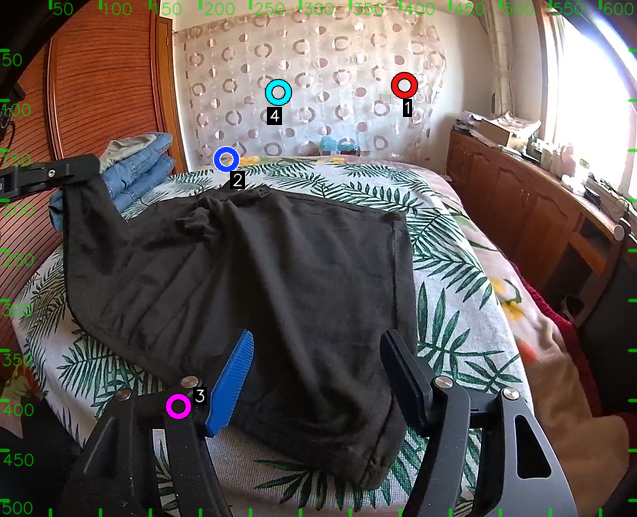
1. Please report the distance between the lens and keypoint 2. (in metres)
2.18 meters
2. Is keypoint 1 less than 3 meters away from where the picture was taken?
yep
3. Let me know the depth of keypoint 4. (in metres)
1.73 meters
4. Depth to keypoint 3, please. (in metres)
0.06 meters
